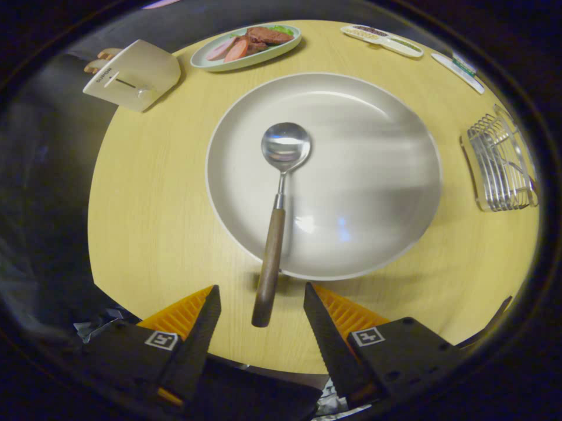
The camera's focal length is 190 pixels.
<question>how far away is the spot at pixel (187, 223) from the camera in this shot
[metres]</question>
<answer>0.205 metres or so.</answer>
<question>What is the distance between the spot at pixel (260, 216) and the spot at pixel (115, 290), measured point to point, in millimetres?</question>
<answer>Around 346 millimetres.</answer>
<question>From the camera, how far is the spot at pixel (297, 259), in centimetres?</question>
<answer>Estimated at 15.6 centimetres.</answer>
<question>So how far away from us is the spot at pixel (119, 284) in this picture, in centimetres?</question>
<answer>About 23.0 centimetres from the camera.</answer>
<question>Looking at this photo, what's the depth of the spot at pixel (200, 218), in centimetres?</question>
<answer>The spot at pixel (200, 218) sits about 20.2 centimetres away.</answer>
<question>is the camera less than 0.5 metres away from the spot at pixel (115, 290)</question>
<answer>Yep.</answer>
